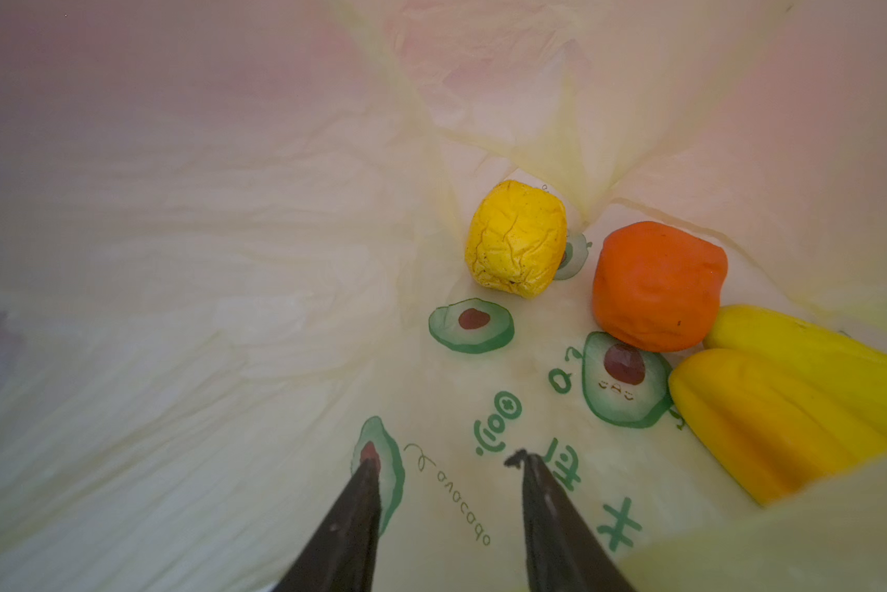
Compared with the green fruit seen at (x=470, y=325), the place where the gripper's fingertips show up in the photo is lower.
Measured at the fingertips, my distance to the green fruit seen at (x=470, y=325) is 146 millimeters.
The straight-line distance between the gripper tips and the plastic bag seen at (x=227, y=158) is 364 millimeters.
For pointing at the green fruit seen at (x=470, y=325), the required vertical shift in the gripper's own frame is down.
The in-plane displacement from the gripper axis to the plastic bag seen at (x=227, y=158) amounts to 213 millimeters left and 29 millimeters up.
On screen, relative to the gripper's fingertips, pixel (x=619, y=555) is lower.
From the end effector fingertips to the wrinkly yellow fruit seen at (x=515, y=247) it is 138 millimeters.
